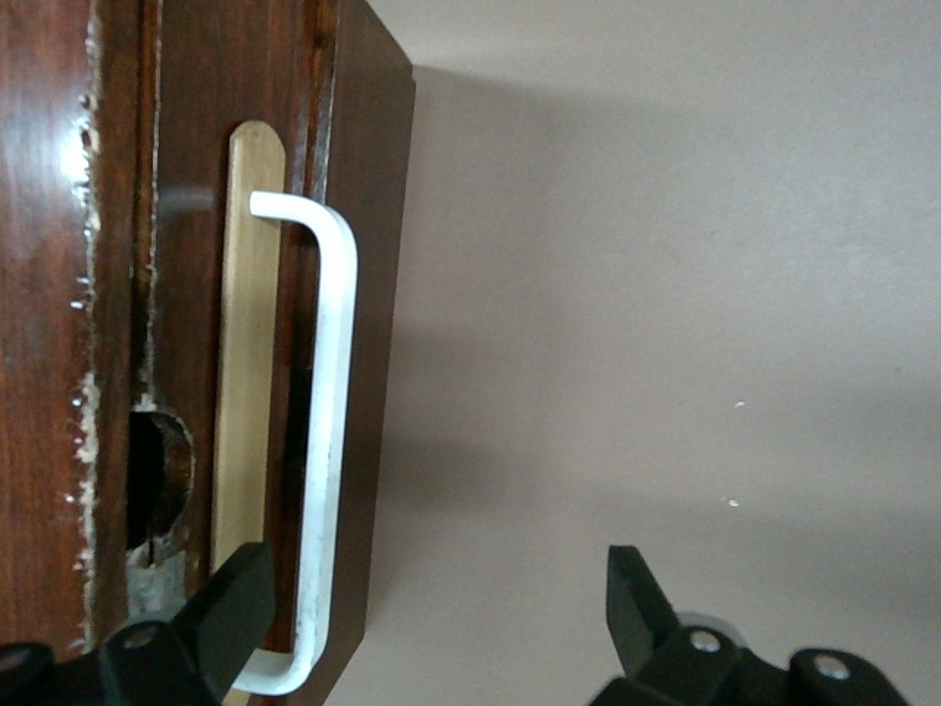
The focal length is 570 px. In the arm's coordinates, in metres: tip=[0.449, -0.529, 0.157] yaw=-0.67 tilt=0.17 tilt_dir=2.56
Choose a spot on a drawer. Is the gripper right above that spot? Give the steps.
Drawer: pixel (184, 339)
Going straight down, the gripper lands at: (506, 437)
Gap right in the picture ≈ -0.064 m
Gap up in the picture ≈ 0.070 m
Picture right, in the arm's axes = (cos(yaw), sin(yaw)) = (cos(-0.67), sin(-0.67)) = (0.784, -0.621)
Picture up, in the arm's axes = (-sin(yaw), cos(yaw)) = (0.621, 0.784)
Move = gap right × picture right + gap up × picture up = -0.064 × (0.784, -0.621) + 0.070 × (0.621, 0.784) = (-0.007, 0.095) m
Target = tip + move = (0.449, -0.529) + (-0.007, 0.095) = (0.442, -0.434) m
Distance to move = √((-0.007)² + 0.095²) = 0.095 m
Lined up (within 0.02 m)? 0.095 ≥ 0.02, so no
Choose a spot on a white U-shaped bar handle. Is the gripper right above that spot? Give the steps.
White U-shaped bar handle: pixel (327, 441)
Going straight down, the gripper lands at: (506, 437)
Gap right in the picture ≈ -0.037 m
Gap up in the picture ≈ 0.036 m
Picture right, in the arm's axes = (cos(yaw), sin(yaw)) = (cos(-0.67), sin(-0.67)) = (0.784, -0.621)
Picture up, in the arm's axes = (-sin(yaw), cos(yaw)) = (0.621, 0.784)
Move = gap right × picture right + gap up × picture up = -0.037 × (0.784, -0.621) + 0.036 × (0.621, 0.784) = (-0.007, 0.051) m
Target = tip + move = (0.449, -0.529) + (-0.007, 0.051) = (0.442, -0.478) m
Distance to move = √((-0.007)² + 0.051²) = 0.051 m
Lined up (within 0.02 m)? 0.051 ≥ 0.02, so no
